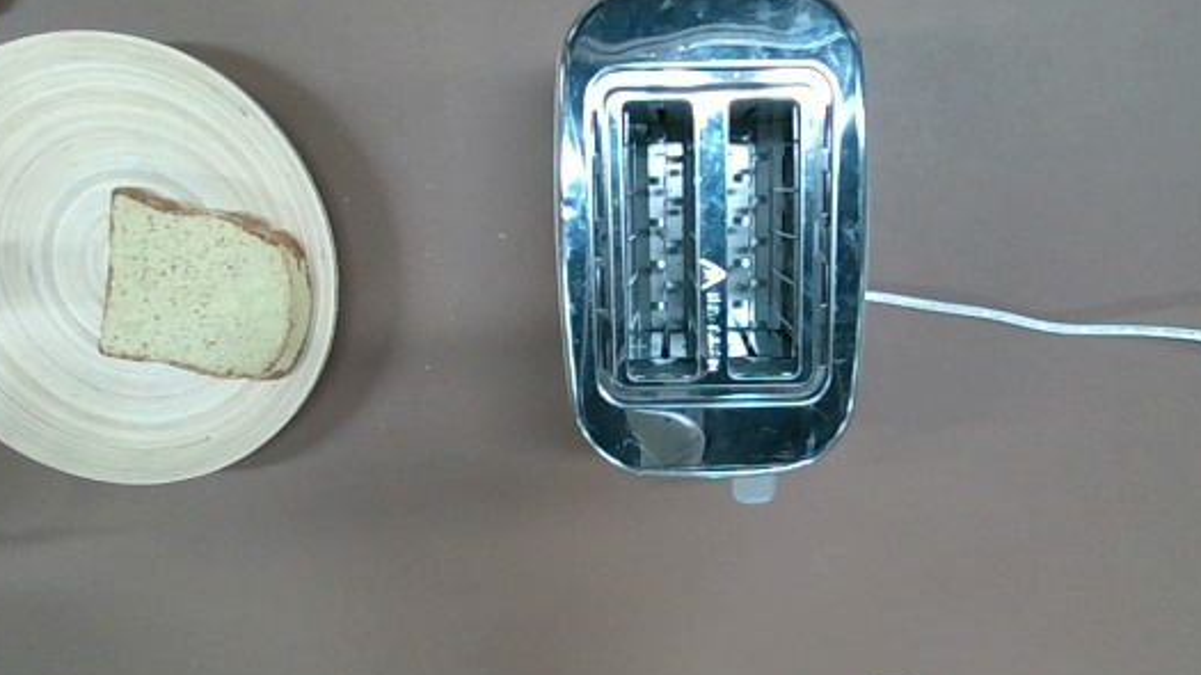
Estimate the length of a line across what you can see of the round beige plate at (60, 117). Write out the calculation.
Real size ≈ 30.2 cm
Edge pixels: (133, 37), (133, 481)
Size in pixels = 481 - 37 = 444 px
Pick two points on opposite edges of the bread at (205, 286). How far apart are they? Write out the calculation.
Real size ≈ 10.9 cm
Edge pixels: (189, 369), (219, 214)
Size in pixels = √((219 - 189)² + (369 - 214)²) = 158 px
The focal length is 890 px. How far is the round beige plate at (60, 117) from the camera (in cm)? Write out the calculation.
Distance = focal length · real size / size in pixels = 890 · 30.2 / 444 = 60.5 cm
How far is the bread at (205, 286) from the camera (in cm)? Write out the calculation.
Distance = focal length · real size / size in pixels = 890 · 10.9 / 158 = 61.4 cm
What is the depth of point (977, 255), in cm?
62.4
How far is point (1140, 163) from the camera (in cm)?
61.1
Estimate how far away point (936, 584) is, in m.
0.67
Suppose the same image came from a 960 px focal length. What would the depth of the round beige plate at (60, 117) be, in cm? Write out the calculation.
Distance = focal length · real size / size in pixels = 960 · 30.2 / 444 = 65.3 cm
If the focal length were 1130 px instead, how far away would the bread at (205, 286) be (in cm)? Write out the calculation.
Distance = focal length · real size / size in pixels = 1130 · 10.9 / 158 = 78.0 cm
